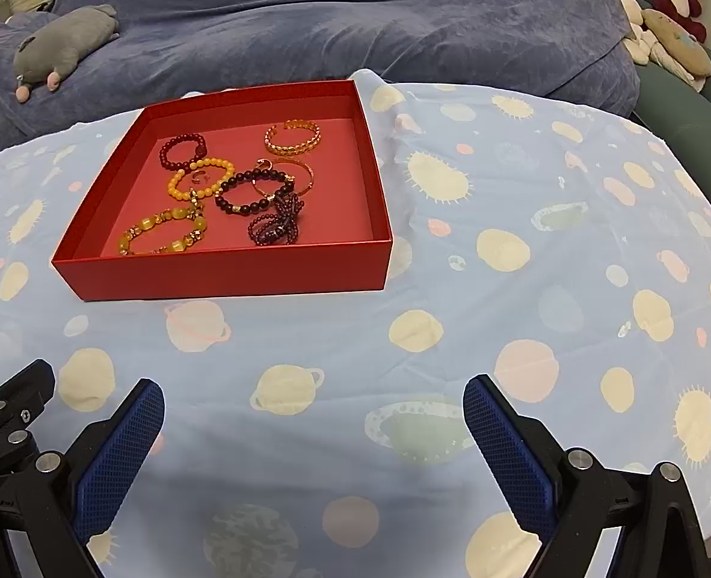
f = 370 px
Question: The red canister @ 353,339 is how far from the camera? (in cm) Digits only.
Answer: not in view

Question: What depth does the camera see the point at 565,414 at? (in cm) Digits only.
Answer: 20.4

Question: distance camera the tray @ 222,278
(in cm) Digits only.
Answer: 23.1

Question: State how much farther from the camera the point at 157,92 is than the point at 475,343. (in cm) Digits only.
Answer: 52.1

